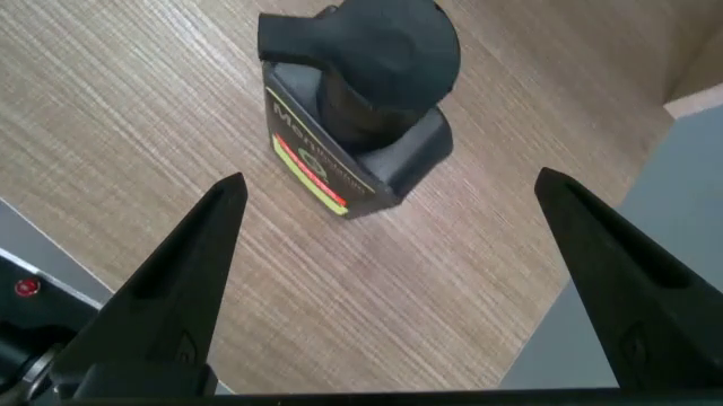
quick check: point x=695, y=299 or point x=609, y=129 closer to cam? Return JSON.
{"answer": "point x=695, y=299"}
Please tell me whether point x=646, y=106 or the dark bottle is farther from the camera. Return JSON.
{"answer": "point x=646, y=106"}
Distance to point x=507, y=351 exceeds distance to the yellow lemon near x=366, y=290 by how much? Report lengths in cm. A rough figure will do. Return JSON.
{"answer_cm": null}
